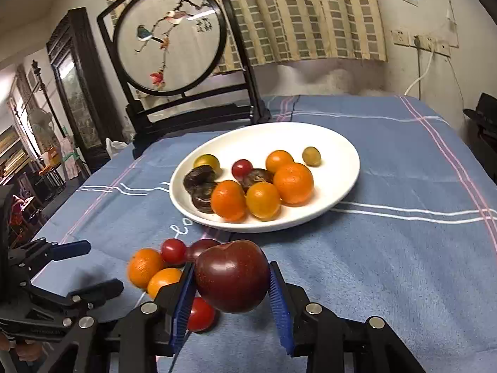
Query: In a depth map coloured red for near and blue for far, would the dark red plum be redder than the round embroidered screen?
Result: yes
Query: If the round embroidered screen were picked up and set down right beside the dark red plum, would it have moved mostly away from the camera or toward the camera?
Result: toward the camera
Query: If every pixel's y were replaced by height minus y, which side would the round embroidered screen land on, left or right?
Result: left
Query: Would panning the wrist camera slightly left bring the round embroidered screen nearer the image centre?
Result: yes
